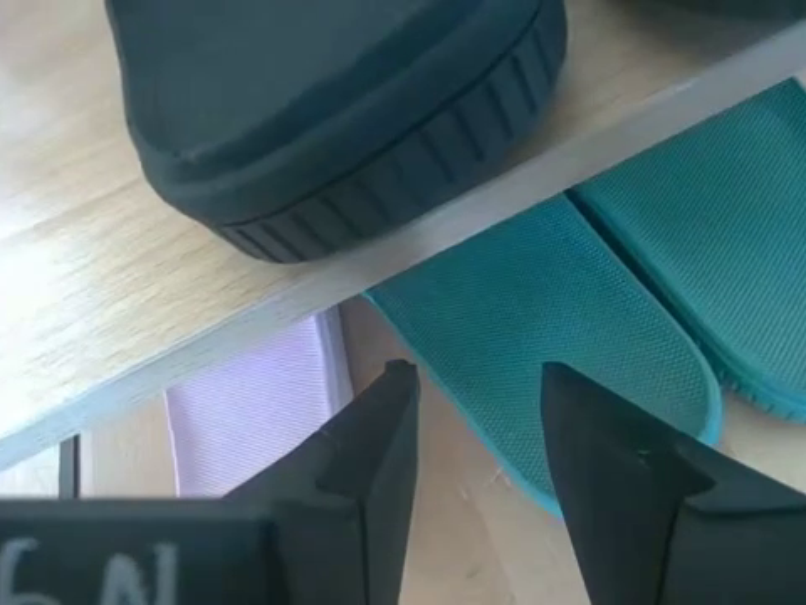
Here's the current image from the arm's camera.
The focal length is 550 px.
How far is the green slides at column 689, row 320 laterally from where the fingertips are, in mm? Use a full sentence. The horizontal offset in the image from the tool tip to the green slides at column 689, row 320 is 80 millimeters right.
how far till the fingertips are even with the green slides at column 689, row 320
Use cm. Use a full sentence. Projected onto the approach axis, the distance from the fingertips to the green slides at column 689, row 320 comes to 8.6 centimeters.
